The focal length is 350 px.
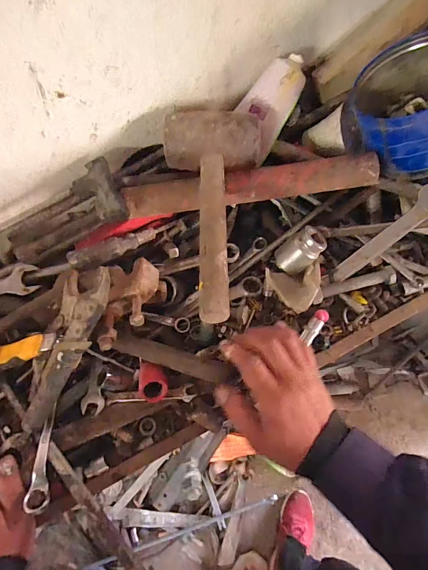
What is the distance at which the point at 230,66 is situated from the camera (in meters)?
0.439

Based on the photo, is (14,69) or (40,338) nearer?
(14,69)

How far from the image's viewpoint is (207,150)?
0.425 meters

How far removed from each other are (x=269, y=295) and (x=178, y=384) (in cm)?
17.0

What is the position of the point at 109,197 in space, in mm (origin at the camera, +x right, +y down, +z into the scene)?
(-126, -105, 425)

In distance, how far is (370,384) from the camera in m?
1.317

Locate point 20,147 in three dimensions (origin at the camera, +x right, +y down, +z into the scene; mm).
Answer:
(-217, -155, 395)

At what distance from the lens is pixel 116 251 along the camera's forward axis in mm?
467

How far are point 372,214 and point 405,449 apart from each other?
1.147 meters

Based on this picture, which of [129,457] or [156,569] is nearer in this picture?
[129,457]

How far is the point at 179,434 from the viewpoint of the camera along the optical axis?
0.428 m

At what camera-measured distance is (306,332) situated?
17.95 inches

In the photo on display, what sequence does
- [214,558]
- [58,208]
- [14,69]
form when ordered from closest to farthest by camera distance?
[14,69] → [58,208] → [214,558]

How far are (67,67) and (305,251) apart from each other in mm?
335

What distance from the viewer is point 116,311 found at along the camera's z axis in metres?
0.440

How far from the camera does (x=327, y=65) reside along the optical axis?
500mm

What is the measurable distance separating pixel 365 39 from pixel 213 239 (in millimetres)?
389

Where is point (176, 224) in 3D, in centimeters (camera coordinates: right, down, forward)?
(-5.2, -8.5, 49.2)

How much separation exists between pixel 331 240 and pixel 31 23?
40.9cm

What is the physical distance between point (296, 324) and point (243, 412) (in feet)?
0.490

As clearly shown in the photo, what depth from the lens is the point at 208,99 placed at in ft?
1.530

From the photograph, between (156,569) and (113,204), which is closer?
(113,204)

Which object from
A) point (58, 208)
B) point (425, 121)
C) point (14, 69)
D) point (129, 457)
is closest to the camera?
point (14, 69)
